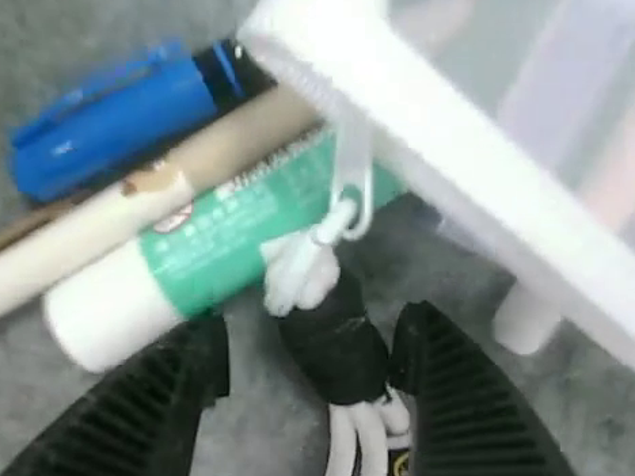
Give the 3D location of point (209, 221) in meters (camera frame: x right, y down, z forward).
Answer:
(-0.020, -0.003, 0.111)

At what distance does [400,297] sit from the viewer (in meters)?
0.136

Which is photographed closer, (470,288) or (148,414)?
(148,414)

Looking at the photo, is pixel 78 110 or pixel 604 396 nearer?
pixel 78 110

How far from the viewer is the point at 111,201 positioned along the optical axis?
4.45 inches

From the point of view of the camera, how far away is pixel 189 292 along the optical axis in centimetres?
11.3

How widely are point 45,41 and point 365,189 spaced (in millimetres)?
66

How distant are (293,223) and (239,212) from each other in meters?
0.010

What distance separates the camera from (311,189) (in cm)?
11.1

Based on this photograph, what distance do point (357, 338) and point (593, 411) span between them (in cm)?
6.1

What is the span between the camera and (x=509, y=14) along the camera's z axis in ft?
0.388

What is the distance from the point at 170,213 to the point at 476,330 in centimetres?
7.2

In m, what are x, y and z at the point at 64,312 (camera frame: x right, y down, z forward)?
(-0.046, 0.014, 0.110)

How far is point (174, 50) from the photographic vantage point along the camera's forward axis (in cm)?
11.2

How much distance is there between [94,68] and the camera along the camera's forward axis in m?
0.116

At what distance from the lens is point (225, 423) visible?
0.136m

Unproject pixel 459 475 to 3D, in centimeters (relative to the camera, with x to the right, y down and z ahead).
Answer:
(1.8, 3.1, 8.2)

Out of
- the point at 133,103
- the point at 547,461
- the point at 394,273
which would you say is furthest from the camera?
the point at 394,273

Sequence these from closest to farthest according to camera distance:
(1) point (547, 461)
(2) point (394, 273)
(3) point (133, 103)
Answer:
(1) point (547, 461)
(3) point (133, 103)
(2) point (394, 273)

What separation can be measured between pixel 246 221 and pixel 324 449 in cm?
6.0

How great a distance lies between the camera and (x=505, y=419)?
0.301ft

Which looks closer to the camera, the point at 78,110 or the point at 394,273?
the point at 78,110
